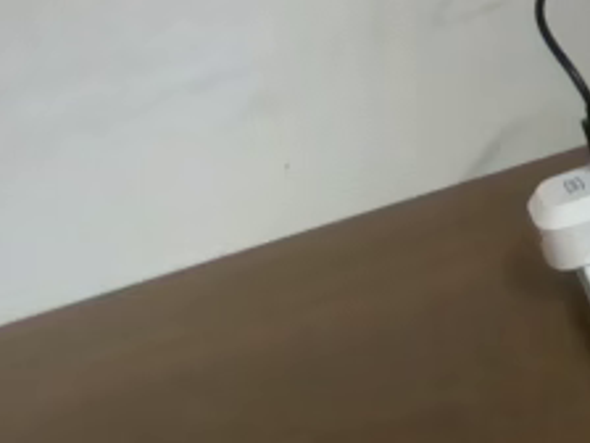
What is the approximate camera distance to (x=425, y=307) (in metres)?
0.492

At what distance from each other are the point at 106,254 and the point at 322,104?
0.205 meters

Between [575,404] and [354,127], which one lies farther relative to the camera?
[354,127]

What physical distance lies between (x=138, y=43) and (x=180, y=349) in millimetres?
210

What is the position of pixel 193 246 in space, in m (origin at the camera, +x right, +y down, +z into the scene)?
(-0.075, 0.020, 0.670)

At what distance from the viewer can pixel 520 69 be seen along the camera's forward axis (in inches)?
23.46

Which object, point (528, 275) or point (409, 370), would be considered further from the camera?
point (528, 275)

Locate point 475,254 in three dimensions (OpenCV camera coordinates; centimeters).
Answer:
(11.3, 2.0, 52.6)

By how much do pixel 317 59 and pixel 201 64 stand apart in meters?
0.080

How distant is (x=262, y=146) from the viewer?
0.634 meters

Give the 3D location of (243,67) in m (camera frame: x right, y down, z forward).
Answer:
(-0.033, -0.105, 0.611)

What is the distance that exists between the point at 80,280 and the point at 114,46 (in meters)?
0.187

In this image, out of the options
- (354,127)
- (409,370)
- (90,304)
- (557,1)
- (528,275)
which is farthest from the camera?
(90,304)

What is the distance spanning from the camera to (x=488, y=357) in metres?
0.425

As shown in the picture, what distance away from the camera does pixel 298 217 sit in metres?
0.654

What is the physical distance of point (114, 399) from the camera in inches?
20.97

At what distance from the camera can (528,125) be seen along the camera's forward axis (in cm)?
61.1

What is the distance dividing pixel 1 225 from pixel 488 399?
42.3 centimetres

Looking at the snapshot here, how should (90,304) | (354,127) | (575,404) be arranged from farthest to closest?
(90,304)
(354,127)
(575,404)

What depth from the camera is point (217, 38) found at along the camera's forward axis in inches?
23.78

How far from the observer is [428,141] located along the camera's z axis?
0.622 metres

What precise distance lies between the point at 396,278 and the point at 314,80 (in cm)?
16.0
